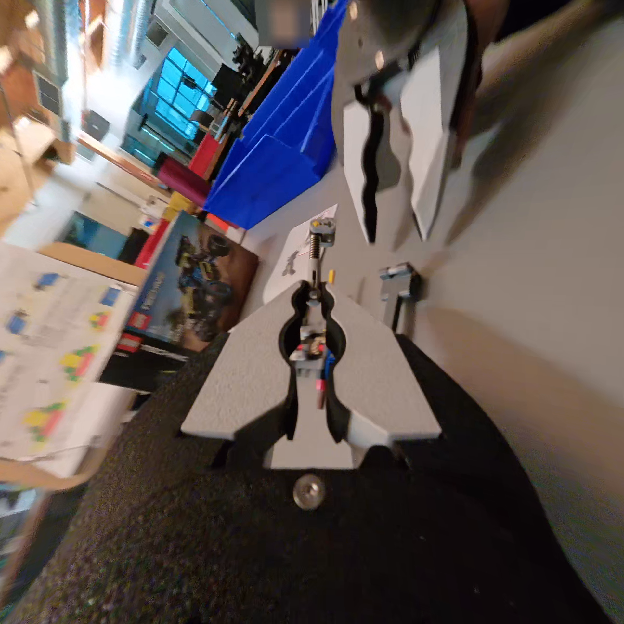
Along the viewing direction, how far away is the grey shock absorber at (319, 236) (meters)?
Its depth is about 0.152 m.
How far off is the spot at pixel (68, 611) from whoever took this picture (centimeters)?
It's 3.8 cm away.
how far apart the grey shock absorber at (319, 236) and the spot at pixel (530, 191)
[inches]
About 5.4 in apart.
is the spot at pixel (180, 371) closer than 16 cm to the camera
yes
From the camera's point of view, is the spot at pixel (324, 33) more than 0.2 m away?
yes
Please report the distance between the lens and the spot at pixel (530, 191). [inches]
About 6.4 in.
